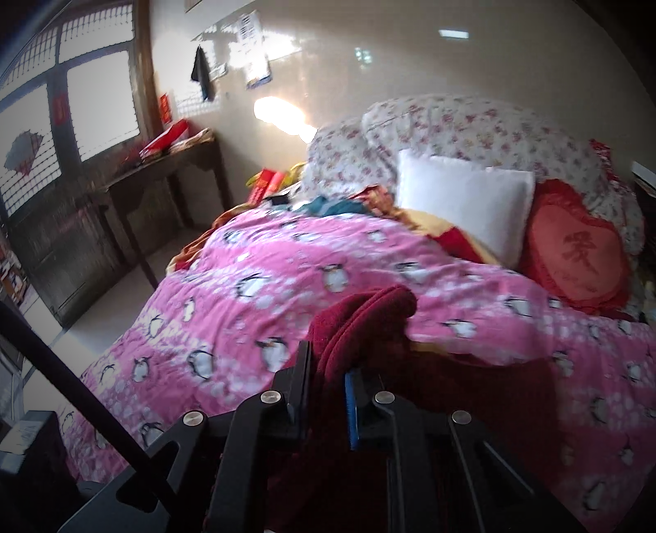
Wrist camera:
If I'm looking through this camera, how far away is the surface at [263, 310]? 32.0 centimetres
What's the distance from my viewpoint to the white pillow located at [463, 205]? 53.9 centimetres
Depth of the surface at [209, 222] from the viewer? 200.4 centimetres
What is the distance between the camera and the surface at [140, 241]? 187.1 centimetres
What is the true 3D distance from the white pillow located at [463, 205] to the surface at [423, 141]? 25.8 centimetres
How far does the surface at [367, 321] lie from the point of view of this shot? 10.9 centimetres
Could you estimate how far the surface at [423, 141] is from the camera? 63.7 centimetres
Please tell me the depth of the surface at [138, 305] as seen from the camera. 135.3 centimetres
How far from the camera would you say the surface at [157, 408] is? 25.7 centimetres
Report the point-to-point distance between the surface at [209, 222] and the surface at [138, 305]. 96.9 centimetres
